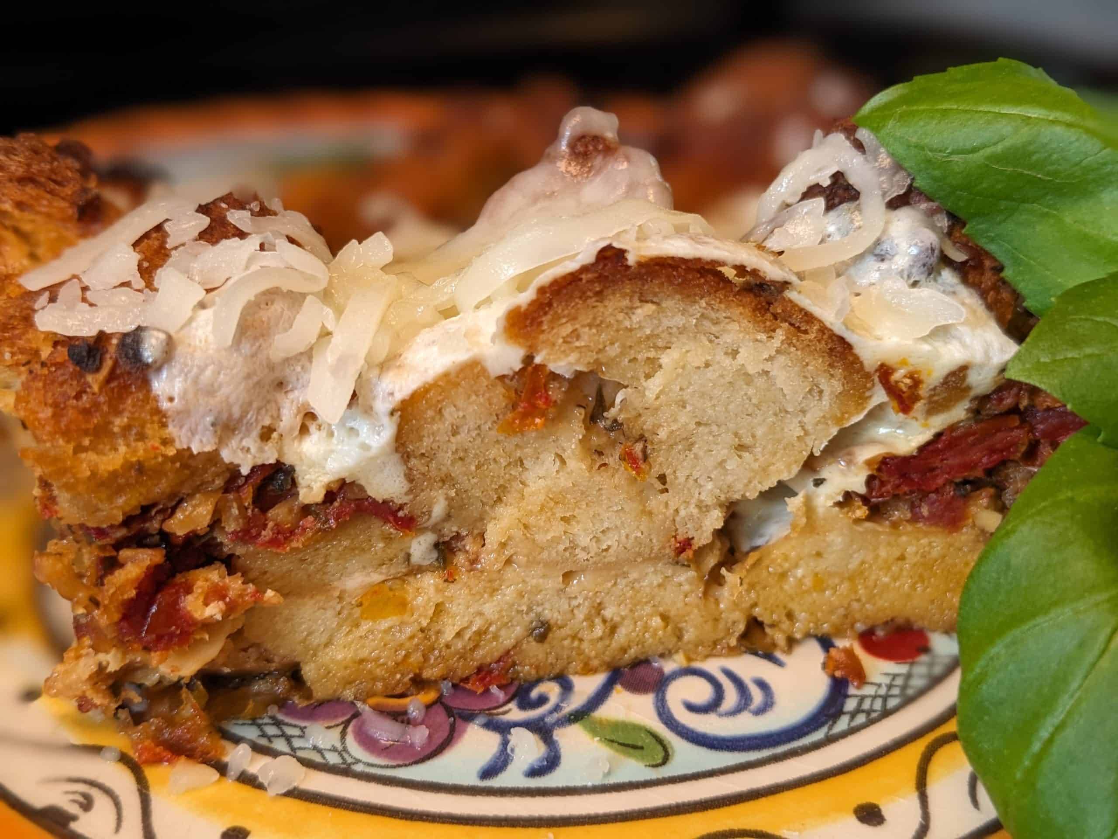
Prompt: Measure longest side of the white cheese strand at <104, 242>.
Response: 2.0 centimeters

